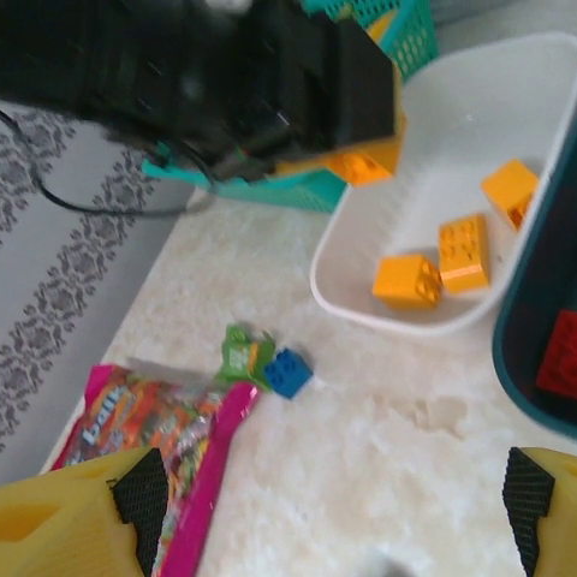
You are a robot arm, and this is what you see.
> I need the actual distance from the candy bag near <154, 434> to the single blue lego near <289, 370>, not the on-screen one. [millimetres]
~152 mm
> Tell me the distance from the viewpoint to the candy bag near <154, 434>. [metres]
The depth is 0.439 m.
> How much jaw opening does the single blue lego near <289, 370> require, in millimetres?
I'd put it at 37 mm.
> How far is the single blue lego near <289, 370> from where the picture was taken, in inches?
About 15.6 in.
